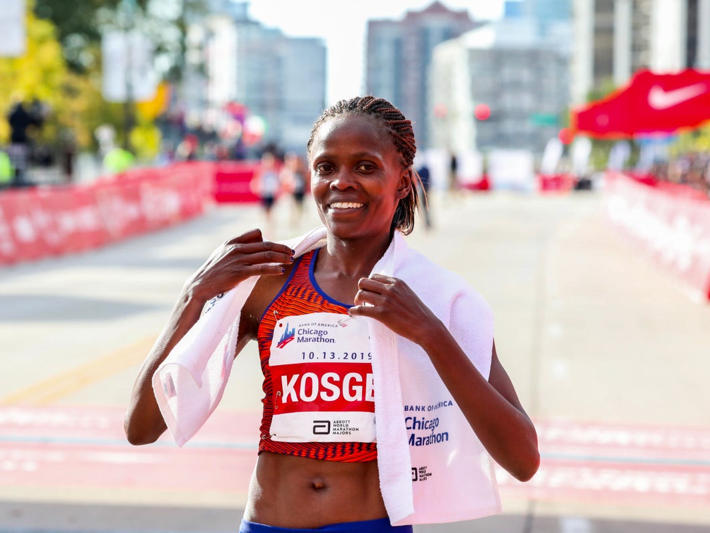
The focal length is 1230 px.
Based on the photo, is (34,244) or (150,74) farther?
(150,74)

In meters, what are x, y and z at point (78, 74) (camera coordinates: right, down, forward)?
(-13.89, -9.66, 61.69)

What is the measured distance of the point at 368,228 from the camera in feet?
8.69

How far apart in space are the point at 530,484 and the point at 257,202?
3289cm

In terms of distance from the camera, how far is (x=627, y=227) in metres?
27.2

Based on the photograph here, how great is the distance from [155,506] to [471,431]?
411cm

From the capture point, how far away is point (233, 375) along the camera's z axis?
10.4m

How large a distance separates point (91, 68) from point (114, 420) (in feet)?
183

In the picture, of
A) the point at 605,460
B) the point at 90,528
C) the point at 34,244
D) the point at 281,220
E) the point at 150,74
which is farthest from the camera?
the point at 150,74

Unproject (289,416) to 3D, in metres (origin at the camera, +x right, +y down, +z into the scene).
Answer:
(-0.14, 0.32, 2.61)

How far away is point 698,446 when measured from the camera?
25.7 feet

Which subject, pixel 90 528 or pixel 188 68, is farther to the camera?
pixel 188 68

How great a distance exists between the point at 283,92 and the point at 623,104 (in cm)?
2246

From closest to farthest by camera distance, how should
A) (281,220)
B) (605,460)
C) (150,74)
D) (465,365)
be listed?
(465,365)
(605,460)
(281,220)
(150,74)

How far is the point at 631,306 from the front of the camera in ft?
50.2

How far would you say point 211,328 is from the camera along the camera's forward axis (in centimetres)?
265

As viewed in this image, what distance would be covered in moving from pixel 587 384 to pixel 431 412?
24.6ft

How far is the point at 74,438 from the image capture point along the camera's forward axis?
7887mm

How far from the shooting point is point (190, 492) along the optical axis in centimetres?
668

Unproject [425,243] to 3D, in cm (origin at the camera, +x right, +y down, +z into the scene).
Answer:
(139, -45, 2423)

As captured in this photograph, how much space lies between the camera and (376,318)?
2.41 m

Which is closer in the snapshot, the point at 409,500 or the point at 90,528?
the point at 409,500

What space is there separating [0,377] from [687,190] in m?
24.5
